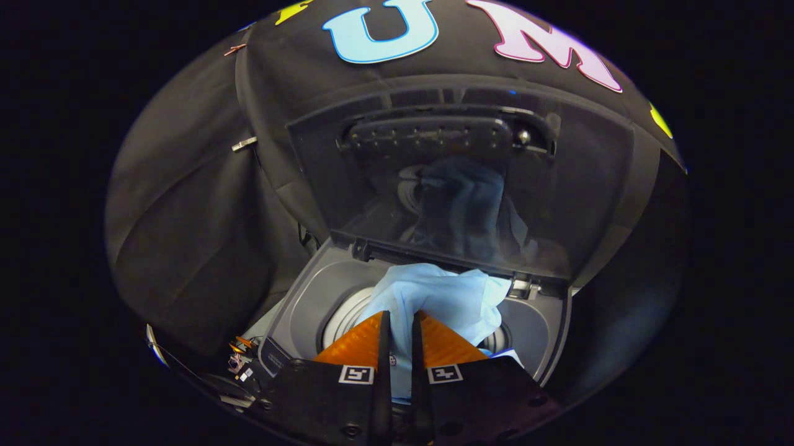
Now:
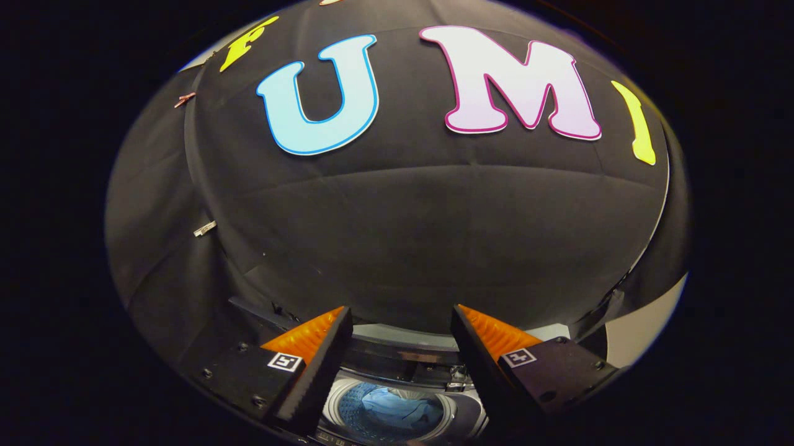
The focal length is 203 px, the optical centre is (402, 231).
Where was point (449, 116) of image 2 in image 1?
[497, 46]
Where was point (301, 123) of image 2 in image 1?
[366, 42]
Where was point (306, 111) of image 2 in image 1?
[372, 34]
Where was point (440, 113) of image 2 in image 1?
[489, 43]
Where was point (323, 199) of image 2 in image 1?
[380, 99]
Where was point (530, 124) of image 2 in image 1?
[563, 64]
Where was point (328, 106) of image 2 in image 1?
[393, 32]
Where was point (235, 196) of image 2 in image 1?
[283, 110]
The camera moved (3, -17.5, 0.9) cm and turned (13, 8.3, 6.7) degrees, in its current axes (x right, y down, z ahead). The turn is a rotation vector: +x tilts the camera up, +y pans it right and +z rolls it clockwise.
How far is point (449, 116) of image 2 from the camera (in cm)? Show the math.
Match in image 1: (497, 46)
Lens distortion: too large to triangulate
Depth ≈ 29.5 cm
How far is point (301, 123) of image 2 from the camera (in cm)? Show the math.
Match in image 1: (366, 42)
Lens distortion: too large to triangulate
Depth ≈ 33.8 cm
